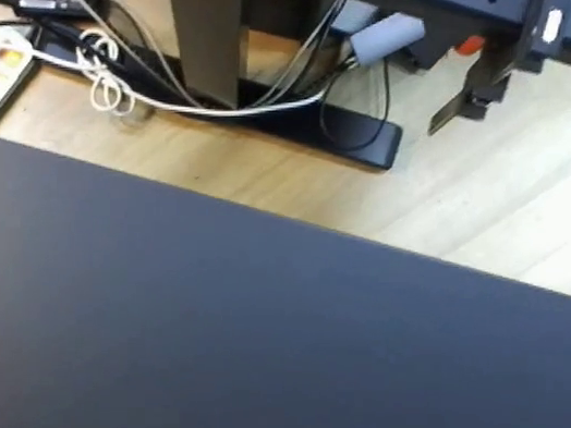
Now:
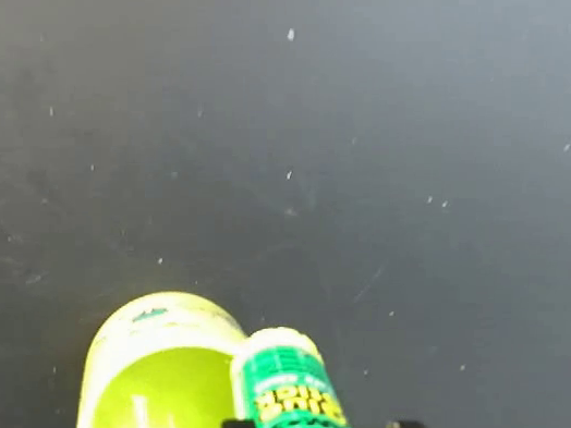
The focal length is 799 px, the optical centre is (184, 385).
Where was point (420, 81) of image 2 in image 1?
out of view
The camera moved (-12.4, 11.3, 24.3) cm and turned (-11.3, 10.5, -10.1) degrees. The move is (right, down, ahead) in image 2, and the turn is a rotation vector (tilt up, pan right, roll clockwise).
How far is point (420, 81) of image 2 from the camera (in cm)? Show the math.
Match in image 1: out of view, so can't triangulate
Estimated depth ~ 36.4 cm
